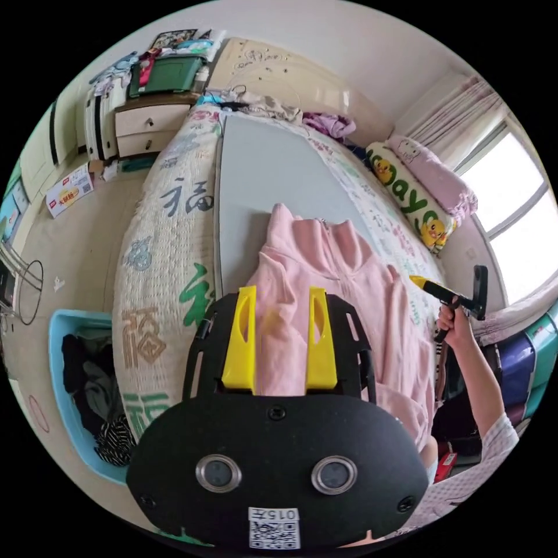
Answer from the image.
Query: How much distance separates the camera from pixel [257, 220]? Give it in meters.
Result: 0.238 m
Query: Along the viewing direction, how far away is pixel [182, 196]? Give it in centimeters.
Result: 22.0 cm
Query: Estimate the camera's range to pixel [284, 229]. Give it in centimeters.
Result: 22.2 cm
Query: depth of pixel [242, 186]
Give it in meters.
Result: 0.258 m
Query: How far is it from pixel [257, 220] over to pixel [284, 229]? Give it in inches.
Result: 1.9 in
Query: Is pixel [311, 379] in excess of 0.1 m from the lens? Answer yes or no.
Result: No
